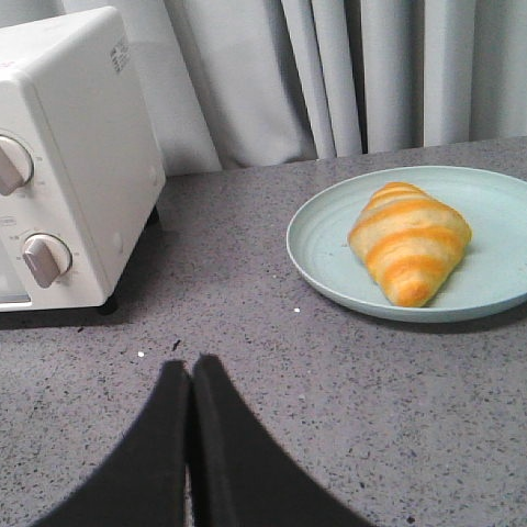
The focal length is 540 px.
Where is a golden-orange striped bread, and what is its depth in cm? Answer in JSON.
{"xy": [407, 236], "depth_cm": 37.7}
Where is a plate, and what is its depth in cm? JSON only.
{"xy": [497, 275], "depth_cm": 38.1}
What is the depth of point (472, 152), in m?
0.551
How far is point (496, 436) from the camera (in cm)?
28.7
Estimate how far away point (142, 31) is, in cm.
57.0
